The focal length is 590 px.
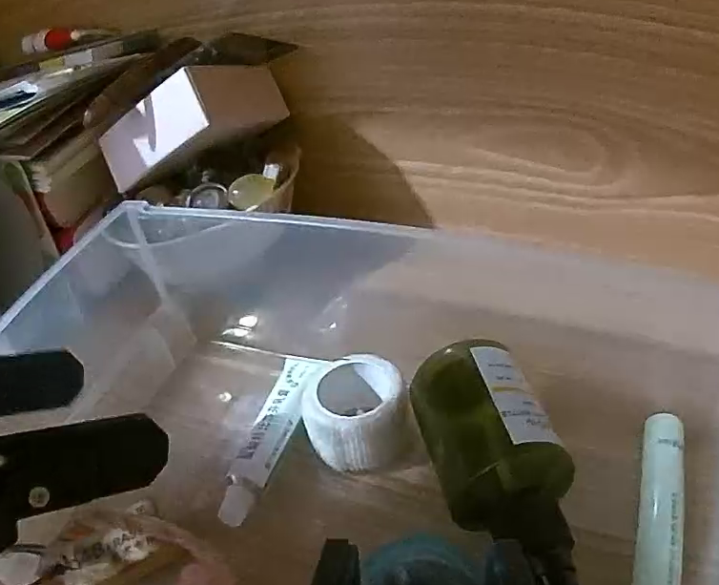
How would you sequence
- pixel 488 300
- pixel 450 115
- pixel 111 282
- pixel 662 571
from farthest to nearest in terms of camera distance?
pixel 450 115, pixel 111 282, pixel 488 300, pixel 662 571

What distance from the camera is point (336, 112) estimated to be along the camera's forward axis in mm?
309

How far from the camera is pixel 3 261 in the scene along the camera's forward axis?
277 millimetres

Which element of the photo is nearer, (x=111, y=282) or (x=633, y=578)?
(x=633, y=578)

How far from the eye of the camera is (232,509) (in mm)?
189

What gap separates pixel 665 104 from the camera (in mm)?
230

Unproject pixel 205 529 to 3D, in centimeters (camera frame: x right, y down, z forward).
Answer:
(-5.9, 8.5, 20.1)

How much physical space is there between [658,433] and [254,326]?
0.568ft

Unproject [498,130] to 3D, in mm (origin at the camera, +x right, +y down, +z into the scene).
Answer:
(65, -81, 276)

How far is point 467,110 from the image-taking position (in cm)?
27.7

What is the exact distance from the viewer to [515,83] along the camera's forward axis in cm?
25.8

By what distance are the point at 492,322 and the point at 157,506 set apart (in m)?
0.15

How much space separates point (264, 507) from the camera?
204 millimetres

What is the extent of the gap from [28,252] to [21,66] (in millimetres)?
150

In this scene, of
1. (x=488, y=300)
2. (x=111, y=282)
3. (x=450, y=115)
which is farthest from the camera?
(x=450, y=115)

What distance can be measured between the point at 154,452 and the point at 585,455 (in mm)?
151

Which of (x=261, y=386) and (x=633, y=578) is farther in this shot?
(x=261, y=386)

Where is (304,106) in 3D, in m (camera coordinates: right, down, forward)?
(-0.031, -0.103, 0.314)

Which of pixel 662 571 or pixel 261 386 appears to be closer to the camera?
pixel 662 571

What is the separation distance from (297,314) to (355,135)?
12.0 centimetres

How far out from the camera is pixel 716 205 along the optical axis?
0.24 m

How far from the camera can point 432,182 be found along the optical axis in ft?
1.01

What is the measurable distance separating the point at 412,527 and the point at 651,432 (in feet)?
0.30
